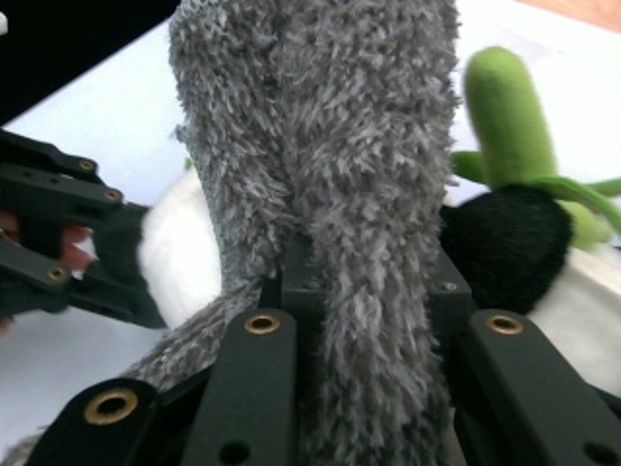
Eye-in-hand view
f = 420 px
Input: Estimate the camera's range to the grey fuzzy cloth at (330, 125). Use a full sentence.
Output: The distance from the camera to the grey fuzzy cloth at (330, 125) is 8.3 centimeters.
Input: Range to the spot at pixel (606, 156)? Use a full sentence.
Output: The camera is separated from the spot at pixel (606, 156) by 23.7 centimeters.
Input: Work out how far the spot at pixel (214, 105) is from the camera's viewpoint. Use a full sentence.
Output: The estimated depth of the spot at pixel (214, 105) from the camera is 10.2 centimeters.
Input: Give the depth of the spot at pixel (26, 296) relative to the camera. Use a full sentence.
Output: The distance between the camera and the spot at pixel (26, 296) comes out to 14.7 centimeters.
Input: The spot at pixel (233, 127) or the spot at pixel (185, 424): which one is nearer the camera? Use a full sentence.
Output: Measured from the camera, the closer of the spot at pixel (233, 127) and the spot at pixel (185, 424) is the spot at pixel (185, 424).
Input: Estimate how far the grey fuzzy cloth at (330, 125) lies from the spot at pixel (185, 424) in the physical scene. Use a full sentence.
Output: distance from the spot at pixel (185, 424) to the grey fuzzy cloth at (330, 125) is roughly 5.9 centimeters
